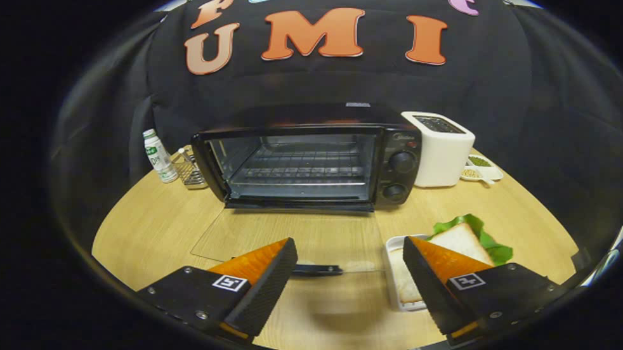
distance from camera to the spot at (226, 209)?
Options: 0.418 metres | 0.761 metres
0.418 metres
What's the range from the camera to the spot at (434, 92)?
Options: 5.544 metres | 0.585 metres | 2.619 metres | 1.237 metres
0.585 metres
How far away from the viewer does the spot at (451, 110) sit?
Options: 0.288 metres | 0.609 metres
0.609 metres
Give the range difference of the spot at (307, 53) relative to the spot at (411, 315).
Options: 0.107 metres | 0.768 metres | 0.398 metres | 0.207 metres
0.398 metres
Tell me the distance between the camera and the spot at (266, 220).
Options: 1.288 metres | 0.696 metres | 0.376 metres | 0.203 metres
0.376 metres
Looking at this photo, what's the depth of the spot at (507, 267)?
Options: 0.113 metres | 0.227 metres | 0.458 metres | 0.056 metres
0.056 metres
